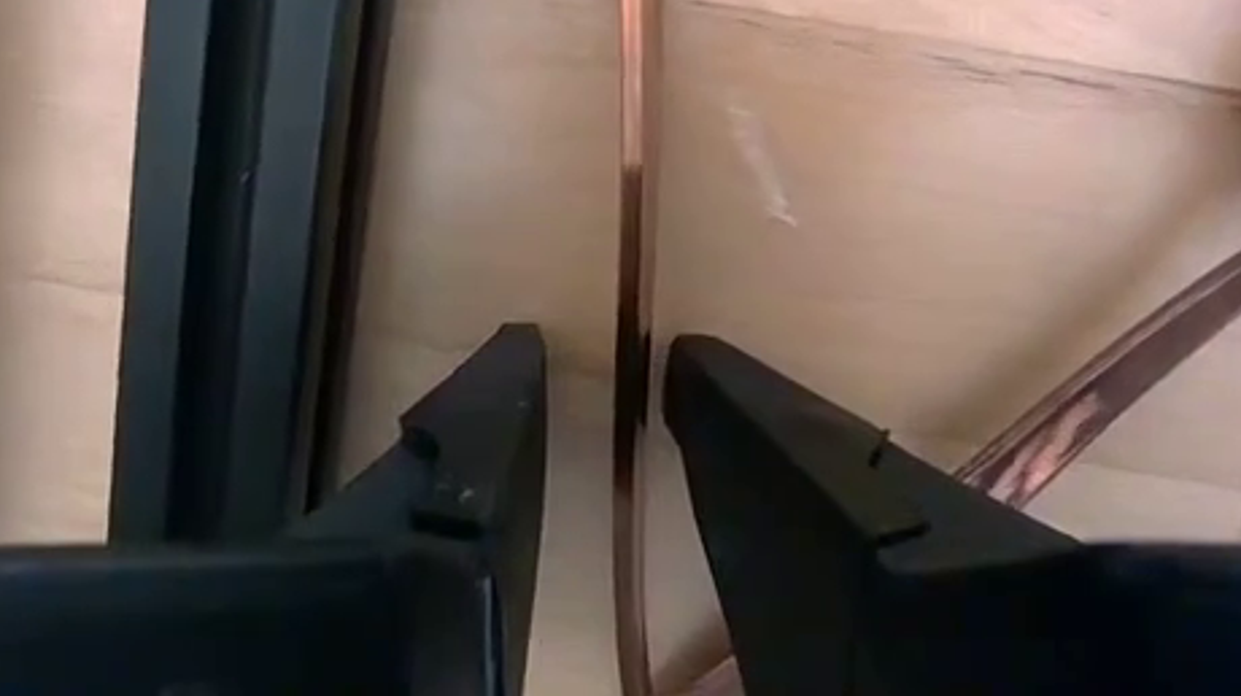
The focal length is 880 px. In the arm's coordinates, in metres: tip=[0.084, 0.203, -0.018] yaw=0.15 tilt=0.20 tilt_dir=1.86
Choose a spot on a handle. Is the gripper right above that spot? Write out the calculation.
Handle: pixel (627, 406)
Spot straight below the gripper: (627, 378)
Gap right in the picture ≈ -0.001 m
Gap up in the picture ≈ 0.000 m
Picture right, in the arm's axes = (cos(yaw), sin(yaw)) = (cos(0.15), sin(0.15)) = (0.989, 0.149)
Picture up, in the arm's axes = (-sin(yaw), cos(yaw)) = (-0.149, 0.989)
Move = gap right × picture right + gap up × picture up = -0.001 × (0.989, 0.149) + 0.000 × (-0.149, 0.989) = (-0.001, 0.000) m
Goal = tip + move = (0.084, 0.203) + (-0.001, 0.000) = (0.083, 0.203) m
Distance to move = √((-0.001)² + 0.000²) = 0.001 m
Lined up (within 0.02 m)? 0.001 < 0.02, so yes
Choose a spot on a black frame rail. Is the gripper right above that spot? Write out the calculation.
Black frame rail: pixel (260, 138)
Spot straight below the gripper: (627, 378)
Gap right in the picture ≈ -0.037 m
Gap up in the picture ≈ 0.032 m
Picture right, in the arm's axes = (cos(yaw), sin(yaw)) = (cos(0.15), sin(0.15)) = (0.989, 0.149)
Picture up, in the arm's axes = (-sin(yaw), cos(yaw)) = (-0.149, 0.989)
Move = gap right × picture right + gap up × picture up = -0.037 × (0.989, 0.149) + 0.032 × (-0.149, 0.989) = (-0.041, 0.026) m
Goal = tip + move = (0.084, 0.203) + (-0.041, 0.026) = (0.043, 0.229) m
Distance to move = √((-0.041)² + 0.026²) = 0.049 m
Lined up (within 0.02 m)? 0.049 ≥ 0.02, so no
